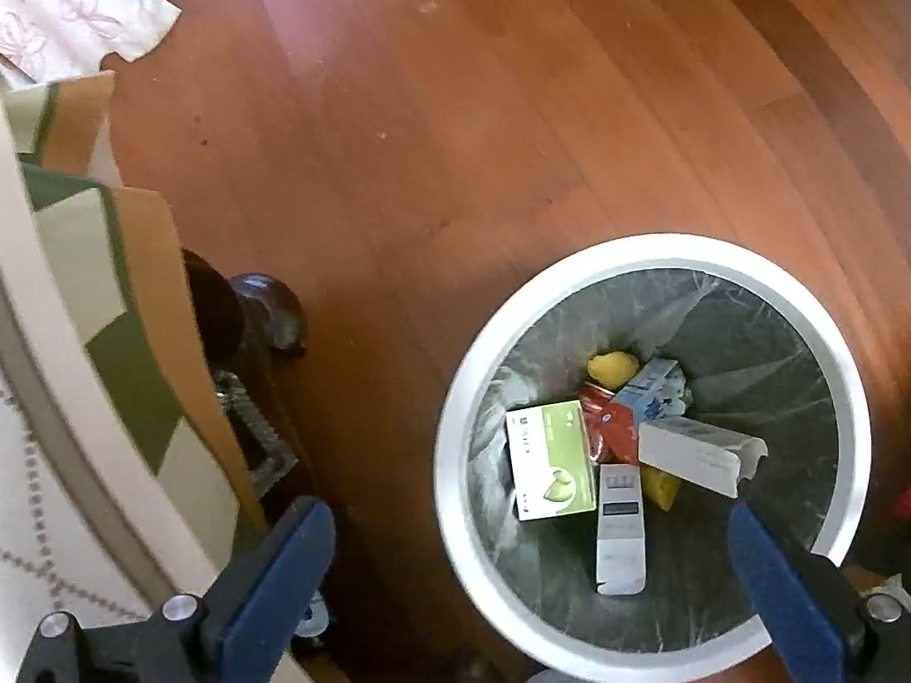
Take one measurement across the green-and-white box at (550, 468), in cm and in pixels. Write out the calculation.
Actual span ≈ 8.5 cm
Edges: (541, 404), (558, 516)
Apparent span = √((558 - 541)² + (516 - 404)²) = 113 px
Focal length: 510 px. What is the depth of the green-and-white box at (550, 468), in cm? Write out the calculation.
Depth = focal length · actual span / apparent span = 510 · 8.5 / 113 = 38.4 cm
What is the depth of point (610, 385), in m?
0.447
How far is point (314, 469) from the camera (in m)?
0.506
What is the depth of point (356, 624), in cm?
49.1
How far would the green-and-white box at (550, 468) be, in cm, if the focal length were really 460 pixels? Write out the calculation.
Depth = focal length · actual span / apparent span = 460 · 8.5 / 113 = 34.6 cm
